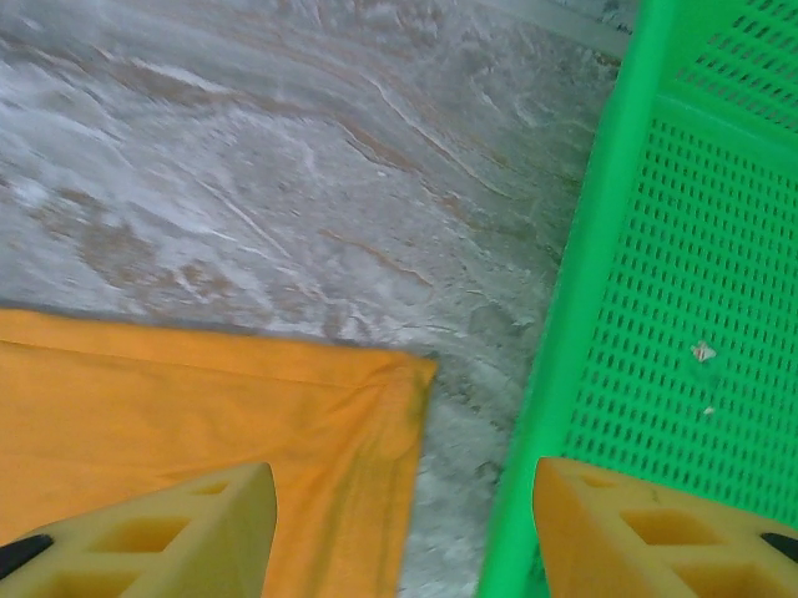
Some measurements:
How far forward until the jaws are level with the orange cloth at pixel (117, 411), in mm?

109

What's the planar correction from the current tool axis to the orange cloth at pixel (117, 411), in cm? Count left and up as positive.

[13.0, -6.9]

